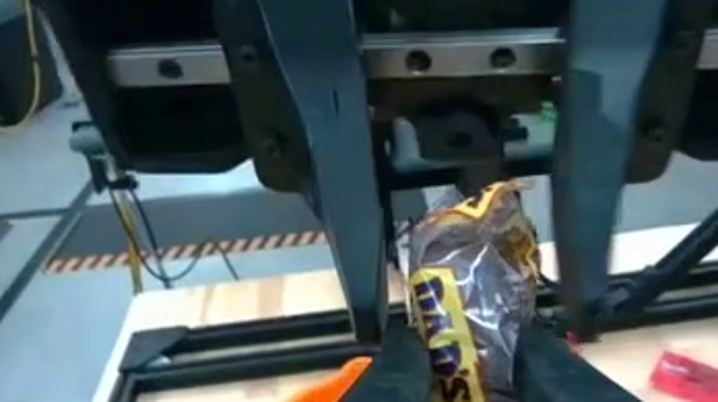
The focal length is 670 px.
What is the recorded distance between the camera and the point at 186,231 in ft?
9.273

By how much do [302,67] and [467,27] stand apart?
0.149 ft

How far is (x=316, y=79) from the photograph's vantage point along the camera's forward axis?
13.4 cm

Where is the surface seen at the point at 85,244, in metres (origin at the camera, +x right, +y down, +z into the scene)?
(-1.138, 0.186, 2.881)

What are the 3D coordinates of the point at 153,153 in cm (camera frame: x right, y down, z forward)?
(-5.4, -1.2, 18.3)

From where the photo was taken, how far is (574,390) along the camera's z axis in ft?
0.255

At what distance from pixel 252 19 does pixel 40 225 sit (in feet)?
10.732

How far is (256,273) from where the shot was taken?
8.079 ft

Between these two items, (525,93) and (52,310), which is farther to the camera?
(52,310)

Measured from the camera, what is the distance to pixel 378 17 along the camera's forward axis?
160 mm

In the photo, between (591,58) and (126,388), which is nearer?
(591,58)

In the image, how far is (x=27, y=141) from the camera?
4.110m

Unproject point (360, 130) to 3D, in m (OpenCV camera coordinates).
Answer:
(0.000, -0.013, 0.125)

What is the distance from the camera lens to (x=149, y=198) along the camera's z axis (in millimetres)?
3166

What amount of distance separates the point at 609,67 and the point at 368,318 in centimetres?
6.9

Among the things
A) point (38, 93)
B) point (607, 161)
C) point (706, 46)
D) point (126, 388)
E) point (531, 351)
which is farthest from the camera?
point (38, 93)

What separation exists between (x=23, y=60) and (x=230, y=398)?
4.353 metres

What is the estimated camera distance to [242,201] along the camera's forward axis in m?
3.029

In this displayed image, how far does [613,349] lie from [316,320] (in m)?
0.312

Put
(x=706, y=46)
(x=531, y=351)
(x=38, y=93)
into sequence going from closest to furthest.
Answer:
(x=531, y=351)
(x=706, y=46)
(x=38, y=93)

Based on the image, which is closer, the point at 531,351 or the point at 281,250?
the point at 531,351

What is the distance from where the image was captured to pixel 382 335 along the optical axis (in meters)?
0.101

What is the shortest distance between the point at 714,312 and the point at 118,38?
685 millimetres
